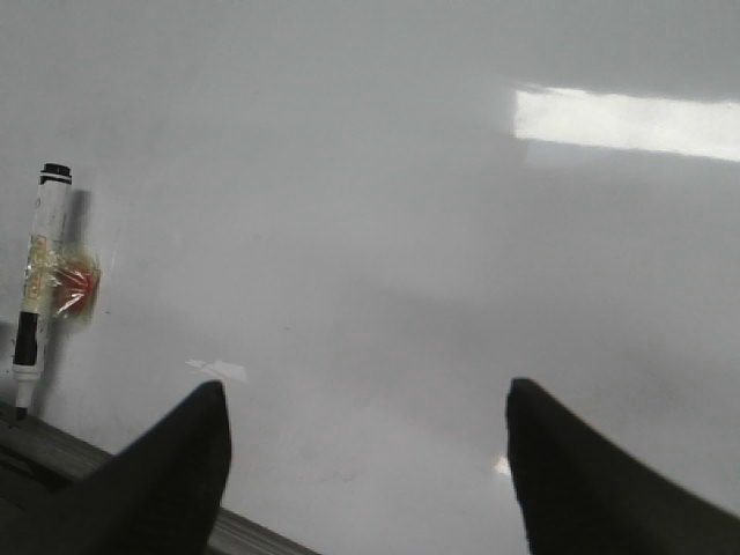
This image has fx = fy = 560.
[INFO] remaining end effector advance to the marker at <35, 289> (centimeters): 20
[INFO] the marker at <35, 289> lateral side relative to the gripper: left
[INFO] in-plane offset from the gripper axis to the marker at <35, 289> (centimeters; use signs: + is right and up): [-19, -6]
